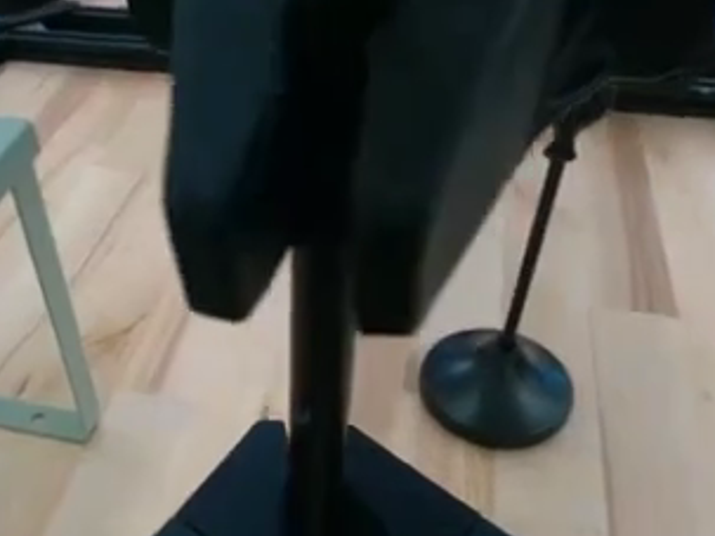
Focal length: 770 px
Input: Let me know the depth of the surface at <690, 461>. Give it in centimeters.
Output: 35.3 cm.
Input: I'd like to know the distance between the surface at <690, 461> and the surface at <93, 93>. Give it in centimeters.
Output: 48.7 cm.
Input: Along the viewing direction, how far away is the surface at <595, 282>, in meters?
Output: 0.447 m.
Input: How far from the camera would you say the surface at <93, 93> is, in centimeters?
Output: 59.9 cm.
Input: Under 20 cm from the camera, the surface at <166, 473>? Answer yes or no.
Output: No.
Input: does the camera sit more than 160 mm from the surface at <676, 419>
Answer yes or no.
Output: Yes.
